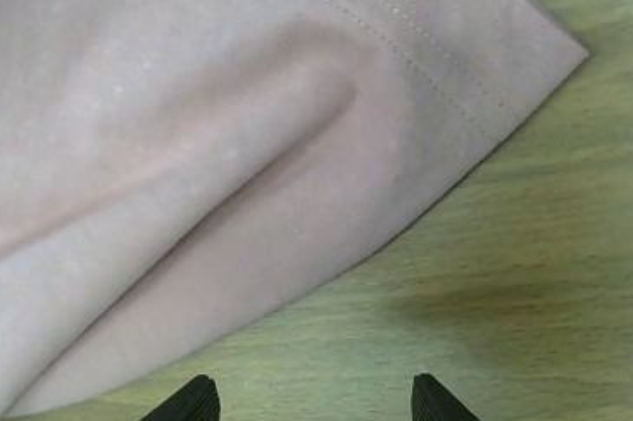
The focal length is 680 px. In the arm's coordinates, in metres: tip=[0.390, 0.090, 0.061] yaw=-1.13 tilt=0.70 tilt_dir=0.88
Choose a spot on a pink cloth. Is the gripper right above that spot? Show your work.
Pink cloth: at (97, 121)
Spot straight below the gripper: (368, 337)
Gap right in the picture ≈ -0.081 m
Gap up in the picture ≈ 0.059 m
Picture right, in the arm's axes = (cos(yaw), sin(yaw)) = (cos(-1.13), sin(-1.13)) = (0.427, -0.904)
Picture up, in the arm's axes = (-sin(yaw), cos(yaw)) = (0.904, 0.427)
Move = gap right × picture right + gap up × picture up = -0.081 × (0.427, -0.904) + 0.059 × (0.904, 0.427) = (0.019, 0.098) m
Goal = tip + move = (0.390, 0.090) + (0.019, 0.098) = (0.409, 0.188) m
Distance to move = √(0.019² + 0.098²) = 0.100 m
Lined up (within 0.02 m)? 0.100 ≥ 0.02, so no
